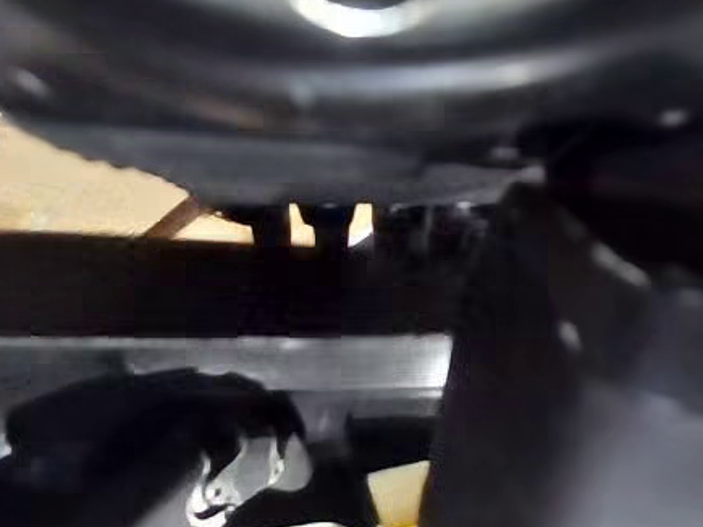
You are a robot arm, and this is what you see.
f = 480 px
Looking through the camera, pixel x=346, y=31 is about 46 mm away.
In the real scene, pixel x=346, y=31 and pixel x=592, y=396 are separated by 40 mm, point to point.
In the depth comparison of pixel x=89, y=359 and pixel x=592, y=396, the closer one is pixel x=592, y=396.
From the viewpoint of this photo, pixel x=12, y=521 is 154 mm away.
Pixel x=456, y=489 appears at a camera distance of 59 mm.
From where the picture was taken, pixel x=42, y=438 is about 150 mm away.
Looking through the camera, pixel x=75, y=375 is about 140 mm away.
